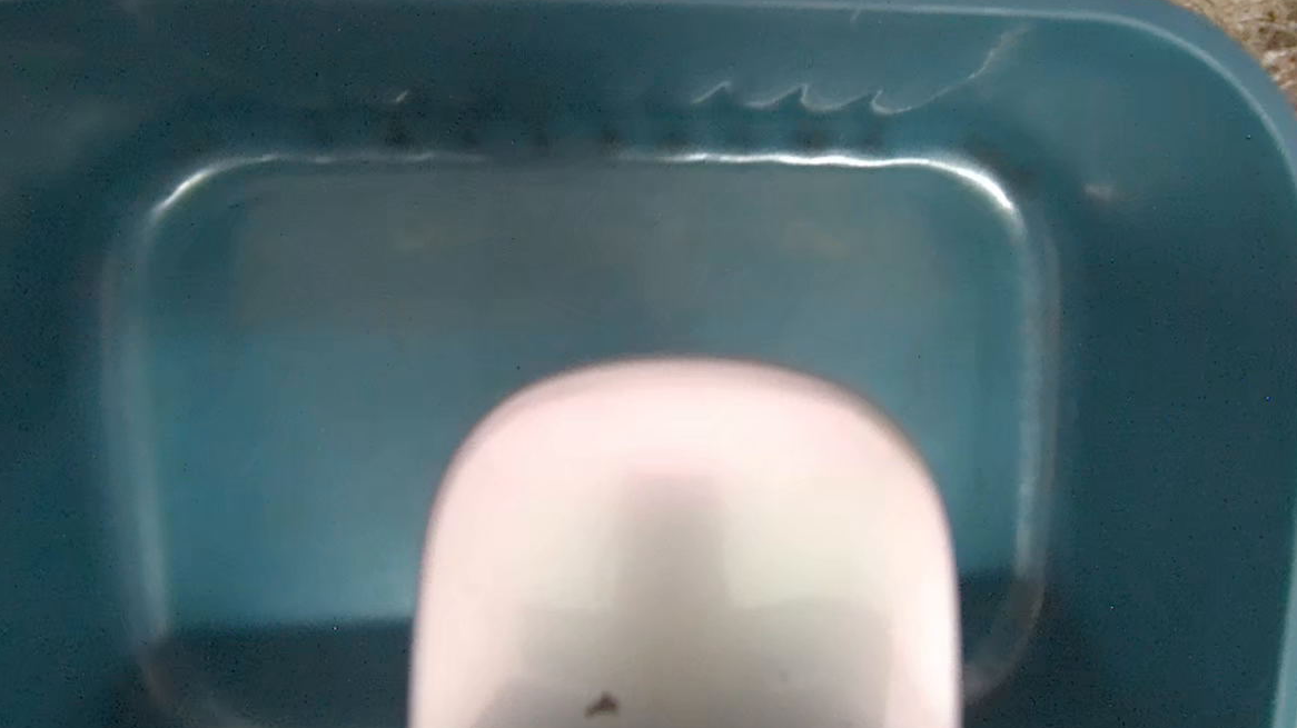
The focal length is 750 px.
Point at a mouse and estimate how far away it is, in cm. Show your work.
Pixel: (681, 594)
Edge pixels: (411, 693), (959, 693)
Size in pixels = 959 - 411 = 548 px
Physical size ≈ 5.3 cm
Distance from the camera = focal length × physical size / size in pixels = 750 × 5.3 / 548 = 7.3 cm
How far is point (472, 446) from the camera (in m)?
0.07
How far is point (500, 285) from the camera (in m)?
0.17
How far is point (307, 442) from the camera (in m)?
0.17
